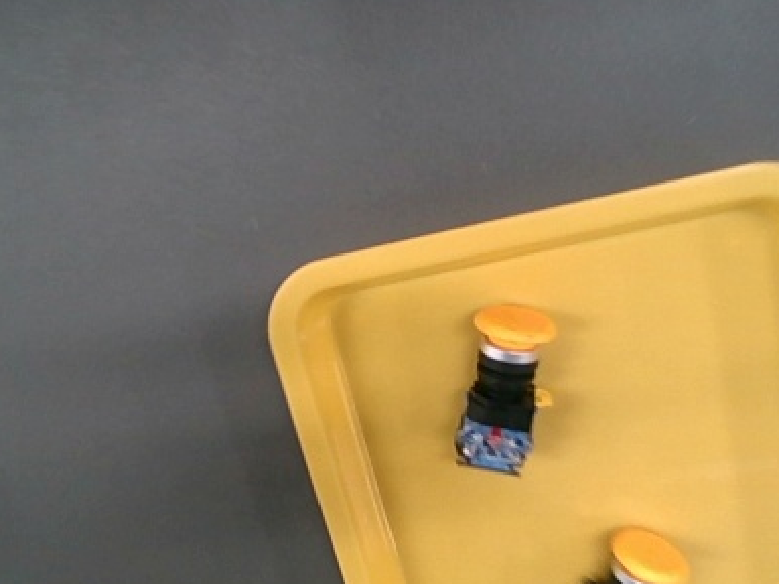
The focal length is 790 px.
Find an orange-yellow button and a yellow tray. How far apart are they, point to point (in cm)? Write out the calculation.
Orange-yellow button: pixel (518, 329), depth ≈ 36.5 cm
Yellow tray: pixel (702, 370), depth ≈ 38.8 cm
Difference across the image ≈ 9.8 cm
Depth difference = 38.8 − 36.5 = 2.3 cm
Distance = √(difference across the image² + depth difference²) = √(9.8² + 2.3²) = 10.1 cm
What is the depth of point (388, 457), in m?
0.43
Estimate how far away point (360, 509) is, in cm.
42.4
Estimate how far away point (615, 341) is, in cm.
39.1
